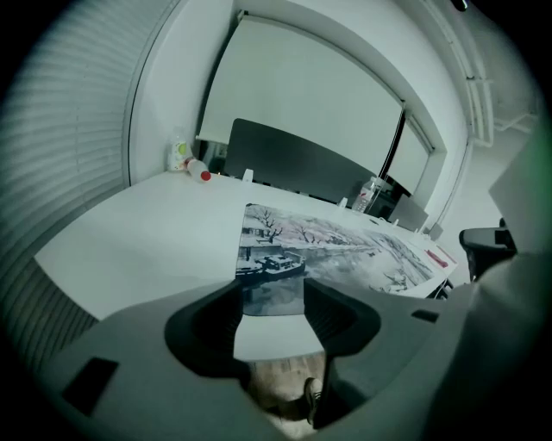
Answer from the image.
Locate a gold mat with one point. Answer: not in the image
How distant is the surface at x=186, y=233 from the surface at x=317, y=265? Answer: about 240 millimetres
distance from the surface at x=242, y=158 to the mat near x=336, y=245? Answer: about 482 millimetres
